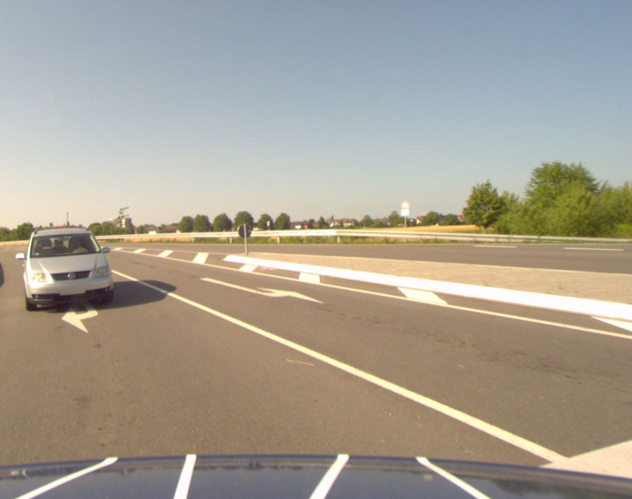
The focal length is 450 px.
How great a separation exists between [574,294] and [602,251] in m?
9.61

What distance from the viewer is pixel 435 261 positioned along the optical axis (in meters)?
16.2

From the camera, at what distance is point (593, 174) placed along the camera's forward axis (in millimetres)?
67215

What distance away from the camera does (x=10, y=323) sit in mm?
7354

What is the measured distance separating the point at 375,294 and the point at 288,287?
2.13 meters

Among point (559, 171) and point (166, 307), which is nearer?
point (166, 307)

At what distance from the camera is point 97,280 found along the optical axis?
818cm

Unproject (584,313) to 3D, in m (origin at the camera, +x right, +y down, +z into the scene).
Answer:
(3.57, 0.89, 7.72)

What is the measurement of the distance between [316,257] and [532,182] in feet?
198

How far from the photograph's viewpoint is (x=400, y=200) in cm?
3697

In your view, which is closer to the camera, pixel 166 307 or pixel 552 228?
pixel 166 307

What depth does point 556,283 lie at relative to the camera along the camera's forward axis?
1053 cm

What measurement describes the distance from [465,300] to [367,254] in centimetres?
966

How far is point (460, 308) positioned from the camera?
8.67 metres

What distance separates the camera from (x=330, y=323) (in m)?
7.49

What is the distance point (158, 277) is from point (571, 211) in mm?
29641

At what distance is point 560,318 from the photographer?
308 inches

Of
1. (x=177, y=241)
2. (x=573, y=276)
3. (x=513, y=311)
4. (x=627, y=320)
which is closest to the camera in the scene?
(x=627, y=320)

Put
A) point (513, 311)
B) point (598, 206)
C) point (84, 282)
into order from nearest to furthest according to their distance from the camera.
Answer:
point (84, 282), point (513, 311), point (598, 206)

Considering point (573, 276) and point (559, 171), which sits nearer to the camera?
point (573, 276)

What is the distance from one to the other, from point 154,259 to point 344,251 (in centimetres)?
847

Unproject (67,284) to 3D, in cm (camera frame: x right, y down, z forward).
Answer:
(-464, 69, 756)

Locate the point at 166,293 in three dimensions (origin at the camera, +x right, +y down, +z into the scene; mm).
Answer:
(-3681, 1103, 10440)
